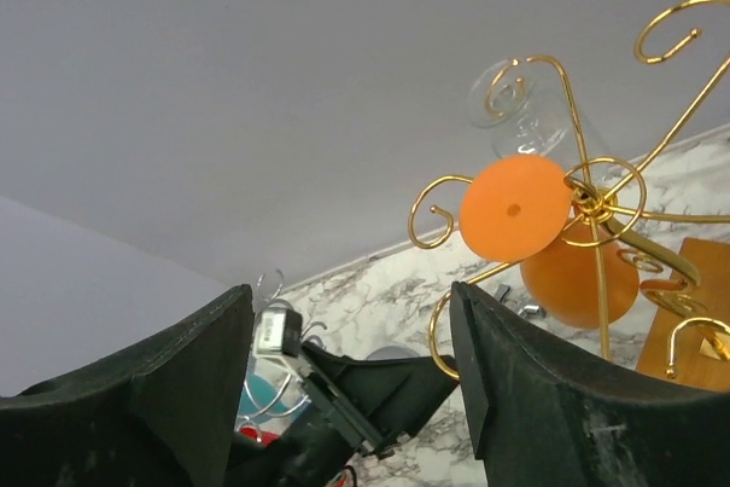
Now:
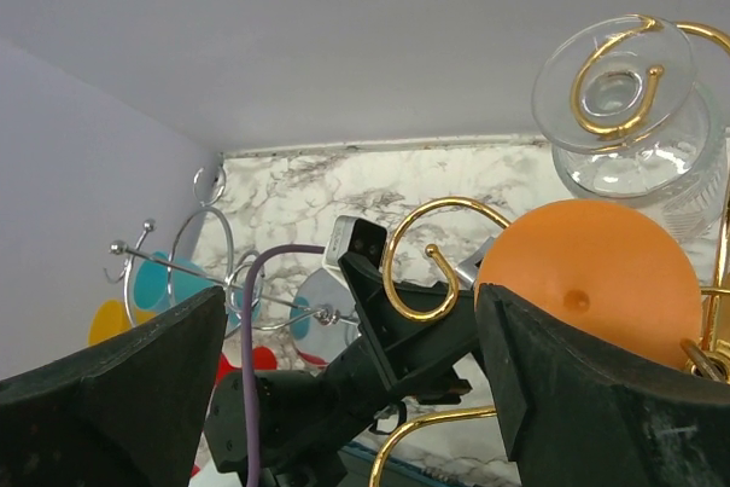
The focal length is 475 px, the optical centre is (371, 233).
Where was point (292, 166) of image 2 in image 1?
[327, 286]
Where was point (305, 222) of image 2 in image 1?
[347, 327]
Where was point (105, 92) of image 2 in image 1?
[167, 260]
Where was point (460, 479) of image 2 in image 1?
out of view
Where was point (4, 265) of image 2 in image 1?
hidden
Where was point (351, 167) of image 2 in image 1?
[376, 271]
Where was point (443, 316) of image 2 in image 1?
moved
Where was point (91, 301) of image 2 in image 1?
hidden
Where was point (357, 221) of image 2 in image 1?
moved
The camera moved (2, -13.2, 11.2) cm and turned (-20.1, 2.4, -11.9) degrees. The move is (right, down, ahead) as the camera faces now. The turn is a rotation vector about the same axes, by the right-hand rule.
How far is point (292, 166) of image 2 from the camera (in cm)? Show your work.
Same point in image 1: (327, 286)
Lens distortion: small
Corrected for the turn = (327, 286) rotated by (20.1, -2.4, 11.9) degrees = (313, 105)
Shift in y = 105 - 166 = -61 px
Pixels from centre = 105 - 233 = -128 px
Depth = (focal length * move down - pixels from centre * move ahead) / shift = (475 * (-13.2) - (-128) * 11.2) / (-61) = (-6270 - (-1433.6)) / (-61) = -4836.4 / (-61) = 79.3 cm
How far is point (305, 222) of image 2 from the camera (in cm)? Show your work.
Same point in image 1: (347, 327)
Lens distortion: small
Corrected for the turn = (347, 327) rotated by (20.1, -2.4, 11.9) degrees = (326, 151)
Shift in y = 151 - 222 = -71 px
Pixels from centre = 151 - 233 = -82 px
Depth = (focal length * move down - pixels from centre * move ahead) / shift = (475 * (-13.2) - (-82) * 11.2) / (-71) = (-6270 - (-918.4)) / (-71) = -5351.6 / (-71) = 75.4 cm
